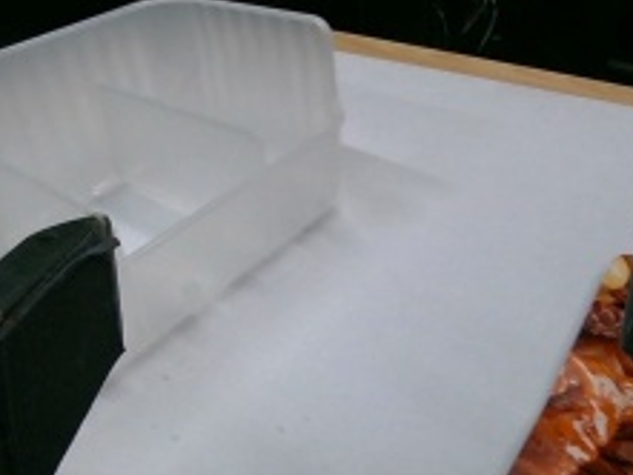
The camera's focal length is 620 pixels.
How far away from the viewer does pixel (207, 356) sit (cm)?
About 25.1 cm.
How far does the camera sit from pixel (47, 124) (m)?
Close to 0.313 m.
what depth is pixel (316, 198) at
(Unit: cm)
Depth: 30.8 cm.
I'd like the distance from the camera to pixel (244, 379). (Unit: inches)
About 9.5 in.
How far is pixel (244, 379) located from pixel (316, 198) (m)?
Approximately 0.104 m.
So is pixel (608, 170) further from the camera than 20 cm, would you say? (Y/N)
Y
